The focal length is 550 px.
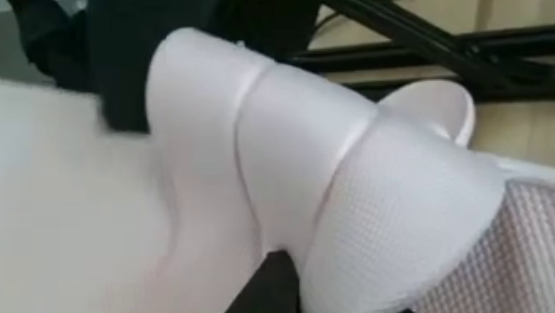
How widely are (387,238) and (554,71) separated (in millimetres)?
462

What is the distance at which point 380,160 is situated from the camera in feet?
0.30

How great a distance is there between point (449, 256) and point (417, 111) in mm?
416

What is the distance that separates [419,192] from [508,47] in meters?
0.47

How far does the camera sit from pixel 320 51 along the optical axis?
24.41 inches

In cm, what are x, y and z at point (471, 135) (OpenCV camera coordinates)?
(16.8, -1.8, 48.2)

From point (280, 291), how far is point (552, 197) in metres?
0.05

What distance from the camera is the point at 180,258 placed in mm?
135

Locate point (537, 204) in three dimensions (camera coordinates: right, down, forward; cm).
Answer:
(4.7, 0.9, 10.0)

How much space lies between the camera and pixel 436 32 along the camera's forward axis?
0.48 metres

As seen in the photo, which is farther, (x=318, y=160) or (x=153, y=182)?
(x=153, y=182)

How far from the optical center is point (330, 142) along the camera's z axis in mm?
98

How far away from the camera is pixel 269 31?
543mm

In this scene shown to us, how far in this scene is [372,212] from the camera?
0.283 ft

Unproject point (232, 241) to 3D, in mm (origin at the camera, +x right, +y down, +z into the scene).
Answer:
(-10, 20, 126)

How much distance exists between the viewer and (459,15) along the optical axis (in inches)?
23.15

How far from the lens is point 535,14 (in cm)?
54.5

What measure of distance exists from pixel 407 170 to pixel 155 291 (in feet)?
0.25

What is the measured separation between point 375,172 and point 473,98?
1.486ft
